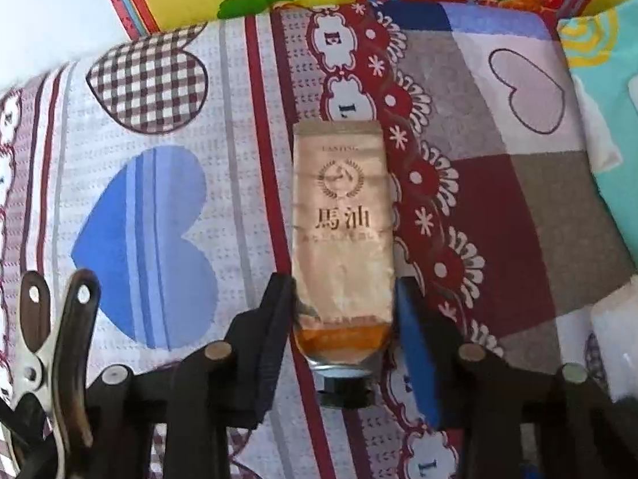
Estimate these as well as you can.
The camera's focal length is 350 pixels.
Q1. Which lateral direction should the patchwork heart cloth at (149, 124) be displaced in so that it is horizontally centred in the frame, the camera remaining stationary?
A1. right

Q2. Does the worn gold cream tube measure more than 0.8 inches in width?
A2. yes

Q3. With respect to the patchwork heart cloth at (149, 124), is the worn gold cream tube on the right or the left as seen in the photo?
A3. right

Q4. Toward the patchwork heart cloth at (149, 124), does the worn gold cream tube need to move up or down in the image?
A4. up

